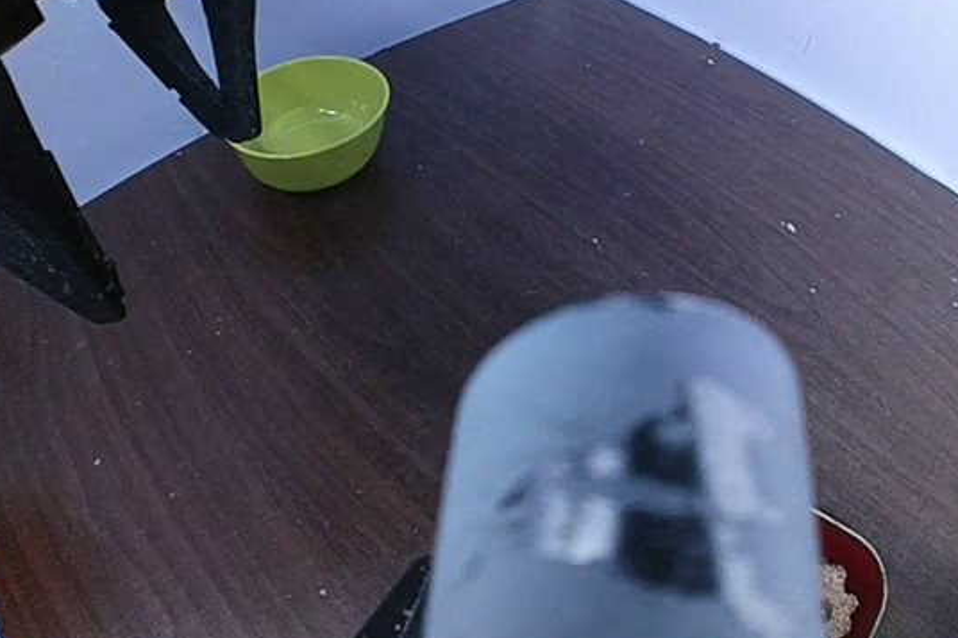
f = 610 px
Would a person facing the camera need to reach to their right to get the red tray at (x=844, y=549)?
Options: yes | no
no
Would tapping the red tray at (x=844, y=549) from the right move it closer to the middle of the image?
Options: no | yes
yes
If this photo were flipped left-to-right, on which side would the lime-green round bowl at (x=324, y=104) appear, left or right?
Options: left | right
right
